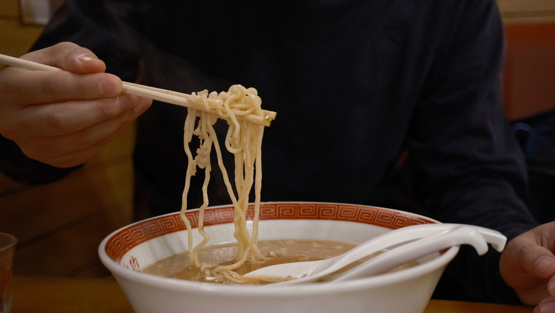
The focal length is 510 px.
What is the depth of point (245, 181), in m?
0.40
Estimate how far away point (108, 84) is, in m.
0.33
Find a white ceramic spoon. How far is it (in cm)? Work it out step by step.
Pixel: (366, 251)
Opposite edges: (244, 275), (499, 233)
Size in pixels = sqrt((499 - 244)^2 + (275 - 233)^2) = 258 px
Actual size ≈ 15.0 cm
Depth = focal length * actual size / size in pixels = 510 * 15.0 / 258 = 29.7 cm
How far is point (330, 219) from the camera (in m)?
0.41
